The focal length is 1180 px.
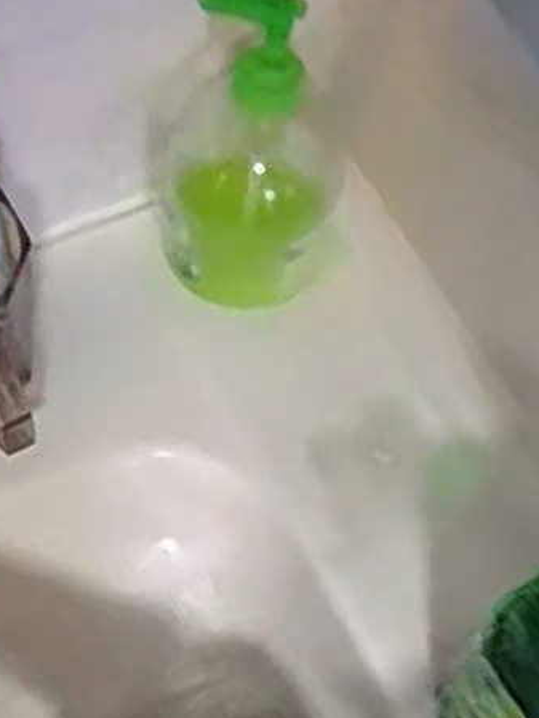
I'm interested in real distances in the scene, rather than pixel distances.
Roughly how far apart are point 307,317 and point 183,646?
7.21 inches

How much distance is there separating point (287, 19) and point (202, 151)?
13.7cm

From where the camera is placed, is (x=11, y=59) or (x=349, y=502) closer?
(x=11, y=59)

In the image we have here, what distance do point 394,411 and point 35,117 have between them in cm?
21.5

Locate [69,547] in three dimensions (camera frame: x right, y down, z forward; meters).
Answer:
(-0.099, 0.094, 0.576)

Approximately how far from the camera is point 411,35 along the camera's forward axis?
0.565 metres

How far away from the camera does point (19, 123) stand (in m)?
0.533

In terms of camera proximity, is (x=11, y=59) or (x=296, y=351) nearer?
(x=11, y=59)

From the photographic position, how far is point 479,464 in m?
0.558

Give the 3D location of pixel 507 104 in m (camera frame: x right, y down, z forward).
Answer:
(0.106, -0.112, 0.554)

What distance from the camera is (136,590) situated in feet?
1.953

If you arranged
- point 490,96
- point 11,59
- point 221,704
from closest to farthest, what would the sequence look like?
point 11,59
point 490,96
point 221,704

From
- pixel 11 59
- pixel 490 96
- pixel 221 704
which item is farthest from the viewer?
pixel 221 704

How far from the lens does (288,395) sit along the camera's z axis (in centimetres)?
58.5

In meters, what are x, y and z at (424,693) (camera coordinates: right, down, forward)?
(0.069, 0.148, 0.516)

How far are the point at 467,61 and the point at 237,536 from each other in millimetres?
250

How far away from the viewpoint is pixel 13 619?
57.6cm

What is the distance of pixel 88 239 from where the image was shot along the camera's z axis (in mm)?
617

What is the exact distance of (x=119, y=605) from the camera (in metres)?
0.594

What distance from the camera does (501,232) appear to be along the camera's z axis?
1.861 feet

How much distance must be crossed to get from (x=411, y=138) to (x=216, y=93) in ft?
0.315

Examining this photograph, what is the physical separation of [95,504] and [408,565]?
154mm
